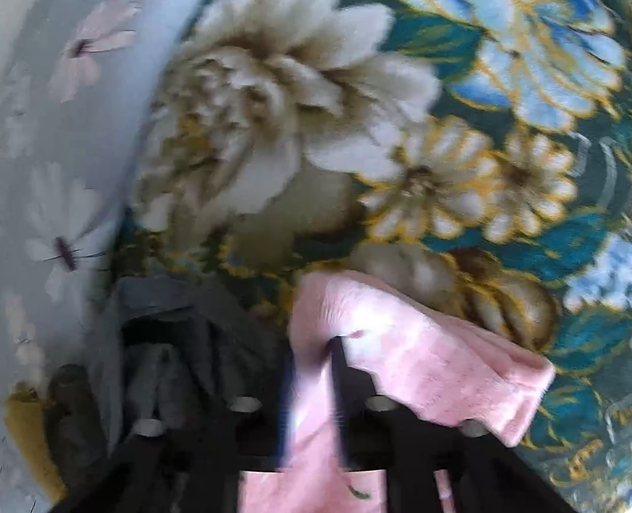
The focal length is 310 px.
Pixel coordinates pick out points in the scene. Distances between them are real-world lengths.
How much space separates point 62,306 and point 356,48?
0.426m

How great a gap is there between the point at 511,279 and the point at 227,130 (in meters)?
0.242

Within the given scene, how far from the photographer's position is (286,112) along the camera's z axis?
0.708 feet

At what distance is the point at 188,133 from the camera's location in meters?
0.247

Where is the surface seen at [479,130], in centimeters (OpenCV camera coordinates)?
(10.8, -8.3, 16.9)

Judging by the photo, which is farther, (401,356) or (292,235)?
(292,235)

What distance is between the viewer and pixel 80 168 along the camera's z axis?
24.6 cm

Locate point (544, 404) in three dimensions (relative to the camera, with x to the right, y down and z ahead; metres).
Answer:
(0.173, 0.109, 0.162)

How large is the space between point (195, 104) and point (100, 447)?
33.7cm

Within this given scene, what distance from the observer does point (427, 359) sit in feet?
0.494

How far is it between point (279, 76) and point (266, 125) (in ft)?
0.141

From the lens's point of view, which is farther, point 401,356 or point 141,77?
point 141,77

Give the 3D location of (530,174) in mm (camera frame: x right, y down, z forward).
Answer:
(141, -54, 160)

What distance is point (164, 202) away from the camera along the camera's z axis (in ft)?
0.858

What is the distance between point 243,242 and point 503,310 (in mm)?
197

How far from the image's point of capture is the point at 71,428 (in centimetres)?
18.8

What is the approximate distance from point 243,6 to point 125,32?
0.123m

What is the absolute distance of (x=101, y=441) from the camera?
0.196 metres

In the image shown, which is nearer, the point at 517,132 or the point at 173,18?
the point at 517,132

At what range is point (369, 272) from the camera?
0.206 meters

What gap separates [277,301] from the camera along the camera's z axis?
9.13 inches
